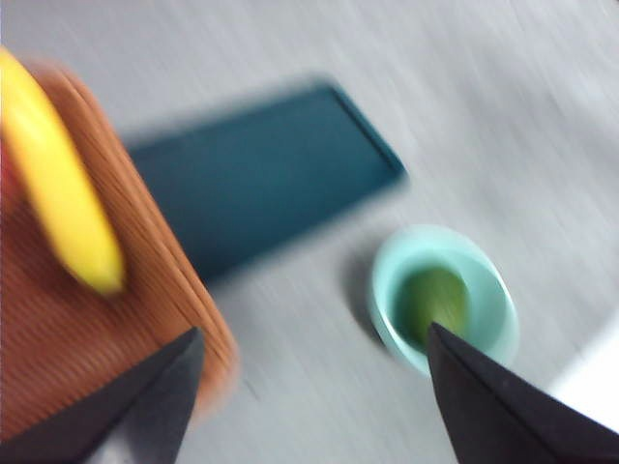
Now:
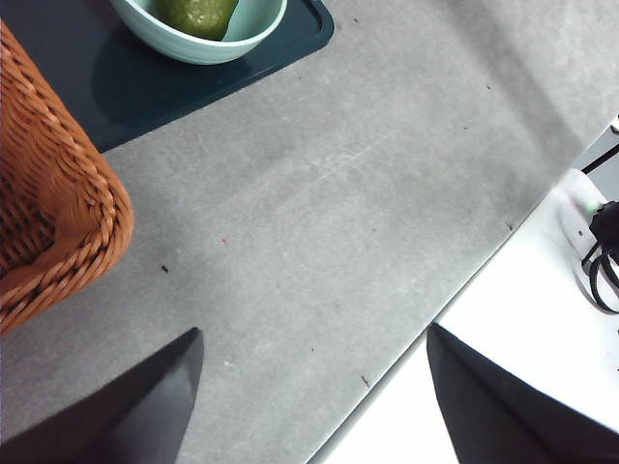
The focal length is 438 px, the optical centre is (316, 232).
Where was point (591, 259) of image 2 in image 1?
out of view
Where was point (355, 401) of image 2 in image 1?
out of view
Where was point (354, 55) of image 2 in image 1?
[425, 199]
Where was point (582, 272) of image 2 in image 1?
out of view
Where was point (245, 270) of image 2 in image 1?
[324, 402]
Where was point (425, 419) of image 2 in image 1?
out of view
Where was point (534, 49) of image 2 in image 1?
[605, 178]
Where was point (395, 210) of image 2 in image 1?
hidden
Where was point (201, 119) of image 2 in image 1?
[293, 264]
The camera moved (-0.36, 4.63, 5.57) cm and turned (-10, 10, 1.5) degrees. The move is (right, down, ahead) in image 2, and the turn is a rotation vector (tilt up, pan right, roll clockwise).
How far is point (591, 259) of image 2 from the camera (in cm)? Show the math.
Match in image 1: out of view, so can't triangulate
Estimated depth ≈ 46.2 cm
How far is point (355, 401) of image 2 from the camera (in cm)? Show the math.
Match in image 1: out of view, so can't triangulate
Estimated depth ≈ 30.7 cm
